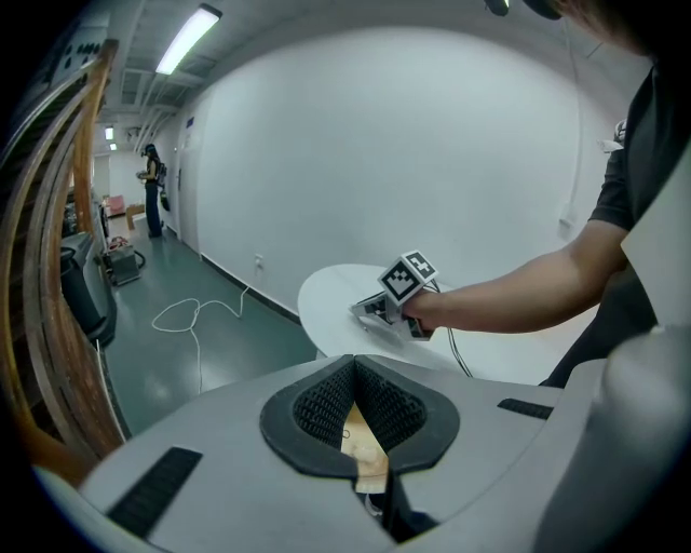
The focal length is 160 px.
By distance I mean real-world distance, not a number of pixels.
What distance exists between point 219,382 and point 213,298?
2.770 ft

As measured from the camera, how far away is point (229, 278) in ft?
4.97

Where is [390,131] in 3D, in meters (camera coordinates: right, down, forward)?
(0.197, -0.694, 0.620)

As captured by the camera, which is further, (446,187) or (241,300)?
(241,300)

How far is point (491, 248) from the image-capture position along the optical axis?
61.5cm

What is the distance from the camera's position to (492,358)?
0.35 meters

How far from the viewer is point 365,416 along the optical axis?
89 millimetres

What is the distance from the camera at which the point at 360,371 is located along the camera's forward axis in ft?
0.32

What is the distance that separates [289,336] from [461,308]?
1.22 metres

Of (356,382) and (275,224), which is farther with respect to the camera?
(275,224)

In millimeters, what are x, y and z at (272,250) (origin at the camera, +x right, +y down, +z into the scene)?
(-573, -191, 1149)

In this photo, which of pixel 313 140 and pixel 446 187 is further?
pixel 313 140

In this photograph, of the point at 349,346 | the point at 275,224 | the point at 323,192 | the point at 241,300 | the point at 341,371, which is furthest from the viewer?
the point at 241,300

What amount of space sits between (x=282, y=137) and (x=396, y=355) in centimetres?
130.3

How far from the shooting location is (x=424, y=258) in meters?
0.30

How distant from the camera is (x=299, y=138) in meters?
0.80

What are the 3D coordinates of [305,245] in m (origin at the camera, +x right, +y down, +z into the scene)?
(-0.284, -0.192, 1.019)

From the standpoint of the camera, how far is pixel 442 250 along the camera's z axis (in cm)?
71.5

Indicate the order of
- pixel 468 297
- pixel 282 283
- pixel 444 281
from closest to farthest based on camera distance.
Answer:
pixel 468 297, pixel 444 281, pixel 282 283

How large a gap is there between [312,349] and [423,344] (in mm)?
981

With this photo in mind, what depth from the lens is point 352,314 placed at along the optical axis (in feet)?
1.35

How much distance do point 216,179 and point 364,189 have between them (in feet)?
4.98

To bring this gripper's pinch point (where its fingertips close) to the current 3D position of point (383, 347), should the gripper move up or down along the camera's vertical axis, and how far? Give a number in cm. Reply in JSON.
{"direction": "down", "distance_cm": 10.3}

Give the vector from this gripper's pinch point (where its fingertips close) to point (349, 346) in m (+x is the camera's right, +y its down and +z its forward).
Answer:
(-0.008, 0.092, 0.208)

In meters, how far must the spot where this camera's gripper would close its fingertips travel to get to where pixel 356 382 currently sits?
0.02

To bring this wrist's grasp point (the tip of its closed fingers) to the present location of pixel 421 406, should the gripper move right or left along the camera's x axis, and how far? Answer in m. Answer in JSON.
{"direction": "right", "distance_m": 0.021}

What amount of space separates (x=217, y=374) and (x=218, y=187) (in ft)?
5.21
